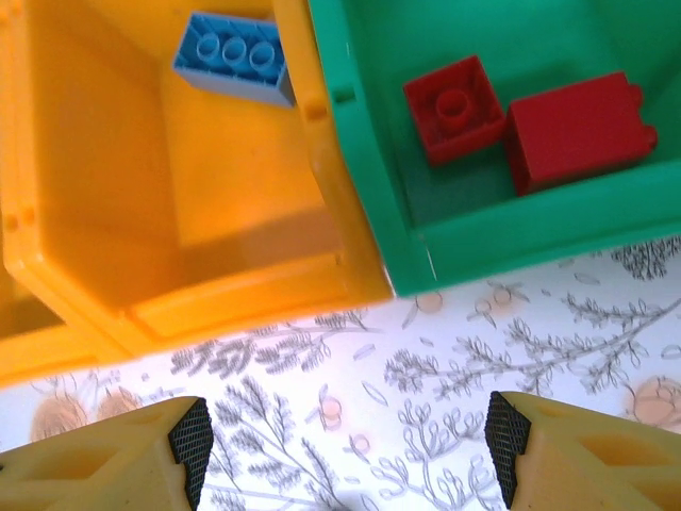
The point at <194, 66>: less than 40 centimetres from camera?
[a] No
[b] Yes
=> b
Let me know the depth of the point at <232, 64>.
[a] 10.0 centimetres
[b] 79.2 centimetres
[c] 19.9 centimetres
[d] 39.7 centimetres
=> c
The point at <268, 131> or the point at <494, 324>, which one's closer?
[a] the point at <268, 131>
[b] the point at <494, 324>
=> b
